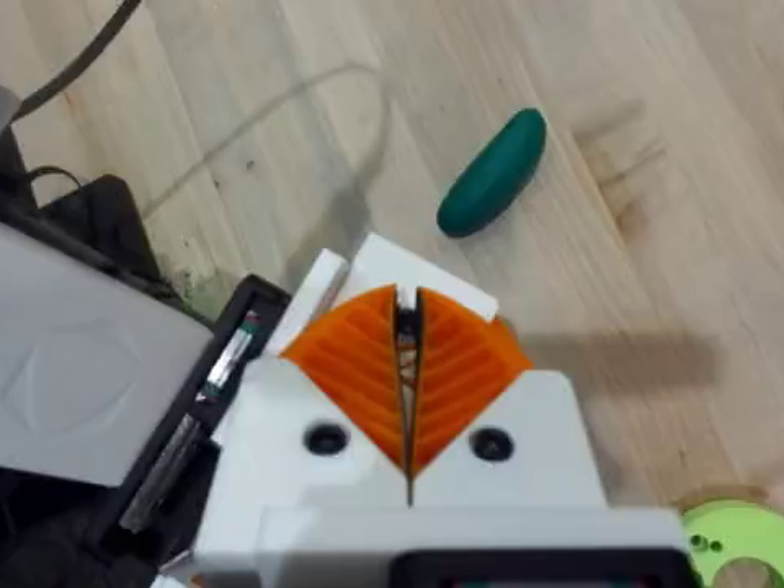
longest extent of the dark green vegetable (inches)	4
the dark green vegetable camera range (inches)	14
